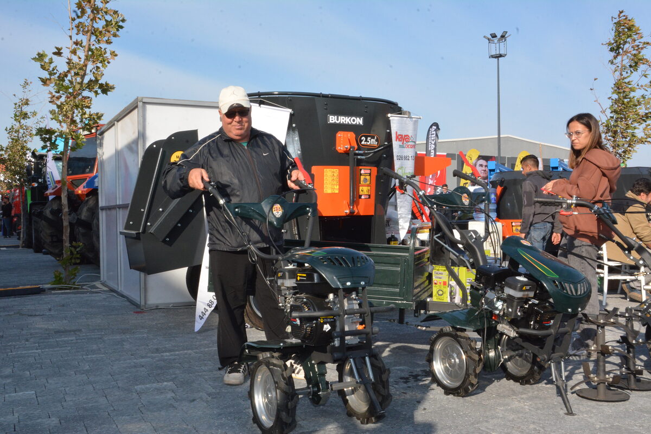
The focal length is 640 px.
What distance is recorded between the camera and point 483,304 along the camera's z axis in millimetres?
4184

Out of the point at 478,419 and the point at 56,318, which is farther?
the point at 56,318

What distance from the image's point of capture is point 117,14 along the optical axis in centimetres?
973

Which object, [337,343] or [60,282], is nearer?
[337,343]

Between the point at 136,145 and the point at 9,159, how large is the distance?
13576 millimetres

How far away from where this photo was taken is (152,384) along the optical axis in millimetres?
4469

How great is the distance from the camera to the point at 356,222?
876cm

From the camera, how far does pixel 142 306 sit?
25.1ft

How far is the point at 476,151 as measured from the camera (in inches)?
797

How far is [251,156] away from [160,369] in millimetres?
1856

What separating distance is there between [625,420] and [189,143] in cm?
499

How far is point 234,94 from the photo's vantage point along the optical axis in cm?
426

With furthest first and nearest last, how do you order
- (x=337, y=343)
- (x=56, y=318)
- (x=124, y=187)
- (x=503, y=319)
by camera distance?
(x=124, y=187) > (x=56, y=318) > (x=503, y=319) > (x=337, y=343)

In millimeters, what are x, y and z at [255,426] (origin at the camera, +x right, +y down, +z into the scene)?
(-397, 1192, 3641)

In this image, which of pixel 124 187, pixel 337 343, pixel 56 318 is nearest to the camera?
pixel 337 343

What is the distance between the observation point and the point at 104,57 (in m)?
9.68

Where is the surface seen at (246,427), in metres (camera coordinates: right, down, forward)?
(-0.45, 1.19, 3.61)

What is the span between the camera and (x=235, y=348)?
4328 millimetres

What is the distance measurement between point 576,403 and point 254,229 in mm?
2333

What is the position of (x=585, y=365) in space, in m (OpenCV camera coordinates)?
(1.68, 0.96, 4.14)

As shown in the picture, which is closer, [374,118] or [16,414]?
[16,414]

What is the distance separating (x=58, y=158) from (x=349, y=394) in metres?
11.5

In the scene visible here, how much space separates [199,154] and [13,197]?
2585cm
